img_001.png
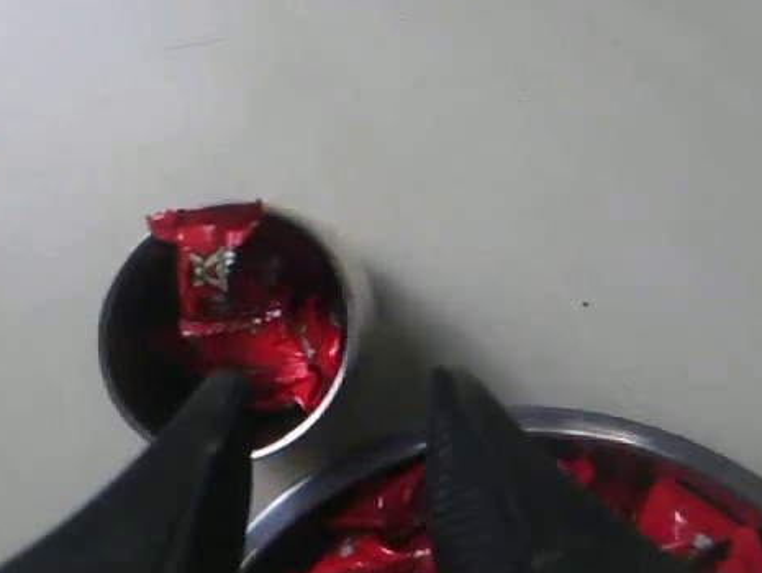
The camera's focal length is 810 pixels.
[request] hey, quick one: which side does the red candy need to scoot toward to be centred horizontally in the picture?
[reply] Left
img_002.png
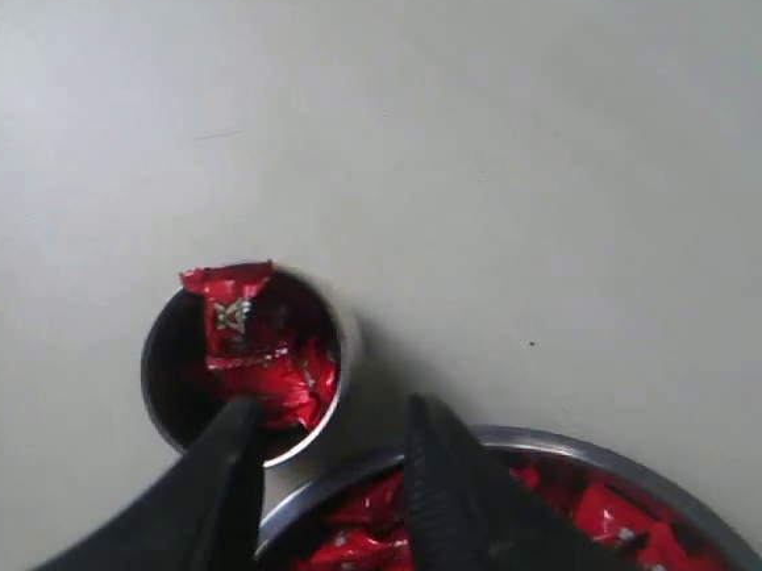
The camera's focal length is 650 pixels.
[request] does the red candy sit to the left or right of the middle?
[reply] Right
